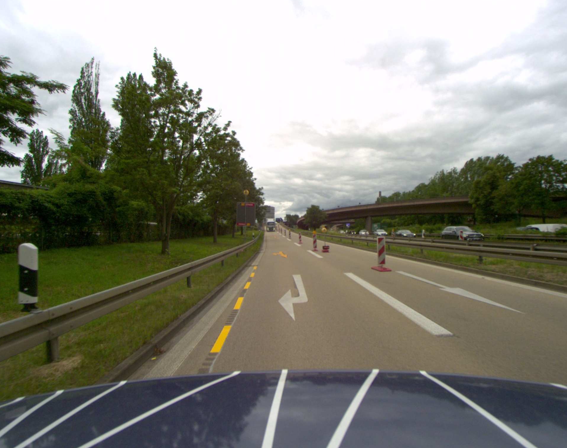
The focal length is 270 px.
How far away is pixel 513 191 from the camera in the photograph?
47.4 meters

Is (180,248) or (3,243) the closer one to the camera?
(3,243)

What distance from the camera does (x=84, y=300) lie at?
19.2ft

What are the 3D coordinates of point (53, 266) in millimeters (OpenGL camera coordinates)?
(-7682, -1448, -8996)

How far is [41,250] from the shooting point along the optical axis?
39.9ft

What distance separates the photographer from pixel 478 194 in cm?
5507

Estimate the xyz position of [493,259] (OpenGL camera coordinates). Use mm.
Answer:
(6855, -1163, -8691)

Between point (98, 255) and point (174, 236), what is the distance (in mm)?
16310

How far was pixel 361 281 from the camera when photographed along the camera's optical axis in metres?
8.59

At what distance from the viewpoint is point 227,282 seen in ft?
28.1

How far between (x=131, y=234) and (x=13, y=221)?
8.80 meters

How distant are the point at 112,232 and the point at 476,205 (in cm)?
6356

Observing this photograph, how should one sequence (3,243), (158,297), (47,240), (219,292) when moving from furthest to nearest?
(47,240) > (3,243) > (219,292) > (158,297)

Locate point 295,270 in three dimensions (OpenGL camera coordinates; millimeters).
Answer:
(528, -1992, -11415)

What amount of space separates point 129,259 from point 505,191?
59.6 m

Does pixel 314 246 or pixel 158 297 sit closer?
pixel 158 297

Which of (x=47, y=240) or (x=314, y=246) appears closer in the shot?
(x=47, y=240)

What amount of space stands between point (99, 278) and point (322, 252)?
559 inches

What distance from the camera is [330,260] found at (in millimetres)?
14657

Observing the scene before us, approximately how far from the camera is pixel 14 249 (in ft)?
35.7

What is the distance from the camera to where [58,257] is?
10.7 m

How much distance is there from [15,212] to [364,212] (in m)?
76.9

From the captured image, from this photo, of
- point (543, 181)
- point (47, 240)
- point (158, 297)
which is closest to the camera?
point (158, 297)
